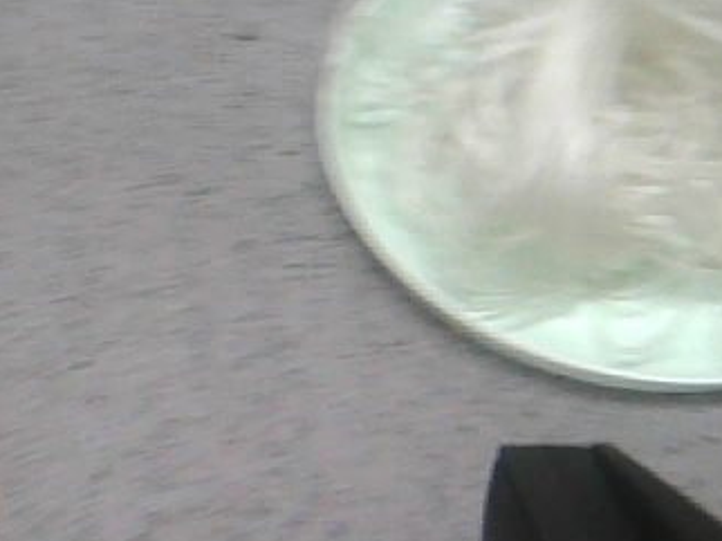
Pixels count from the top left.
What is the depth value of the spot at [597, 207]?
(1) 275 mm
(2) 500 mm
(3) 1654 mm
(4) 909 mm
1
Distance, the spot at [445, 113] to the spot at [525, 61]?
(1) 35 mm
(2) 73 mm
1
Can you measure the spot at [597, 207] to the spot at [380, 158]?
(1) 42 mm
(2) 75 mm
2
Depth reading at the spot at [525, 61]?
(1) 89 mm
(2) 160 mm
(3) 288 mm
3
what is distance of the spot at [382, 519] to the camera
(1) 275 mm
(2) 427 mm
1
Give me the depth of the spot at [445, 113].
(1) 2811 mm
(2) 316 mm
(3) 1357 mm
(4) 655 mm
2
